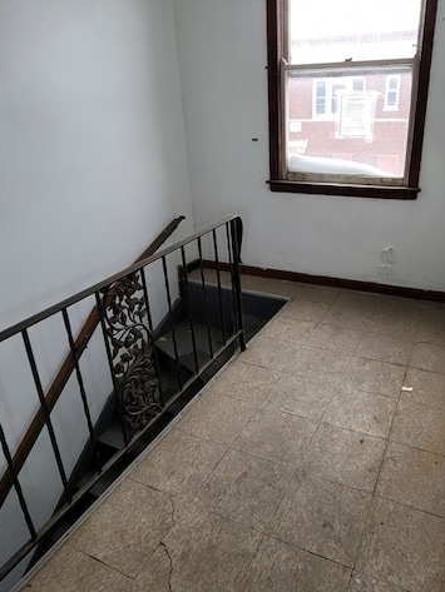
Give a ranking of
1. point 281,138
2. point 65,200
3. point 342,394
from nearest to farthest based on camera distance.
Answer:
point 342,394 → point 65,200 → point 281,138

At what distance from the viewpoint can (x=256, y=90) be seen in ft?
9.46

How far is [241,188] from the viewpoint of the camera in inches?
129

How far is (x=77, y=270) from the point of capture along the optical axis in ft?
8.67

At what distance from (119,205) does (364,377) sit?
1978mm

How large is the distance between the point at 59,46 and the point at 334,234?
2.13 m

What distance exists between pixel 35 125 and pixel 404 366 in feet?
7.99

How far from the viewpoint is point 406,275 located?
284cm

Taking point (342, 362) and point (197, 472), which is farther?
point (342, 362)

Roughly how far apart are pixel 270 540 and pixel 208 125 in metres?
2.87

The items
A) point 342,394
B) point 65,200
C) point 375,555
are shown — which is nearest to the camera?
point 375,555

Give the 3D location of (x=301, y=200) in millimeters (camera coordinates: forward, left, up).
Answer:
(3037, -638, 760)

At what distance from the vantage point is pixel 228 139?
3157 millimetres

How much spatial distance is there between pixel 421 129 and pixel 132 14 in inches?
82.3

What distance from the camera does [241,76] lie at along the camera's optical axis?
2.91 metres

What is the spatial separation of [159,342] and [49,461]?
3.35ft

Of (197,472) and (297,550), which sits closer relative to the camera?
(297,550)

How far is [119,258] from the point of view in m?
2.94

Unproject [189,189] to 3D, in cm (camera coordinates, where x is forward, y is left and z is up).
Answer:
(350, 26, 95)

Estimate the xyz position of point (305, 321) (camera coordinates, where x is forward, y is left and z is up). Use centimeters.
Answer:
(278, -60, -17)

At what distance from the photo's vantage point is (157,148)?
3089 mm

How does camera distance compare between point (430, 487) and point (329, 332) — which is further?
point (329, 332)

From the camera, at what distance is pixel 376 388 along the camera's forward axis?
6.74 feet
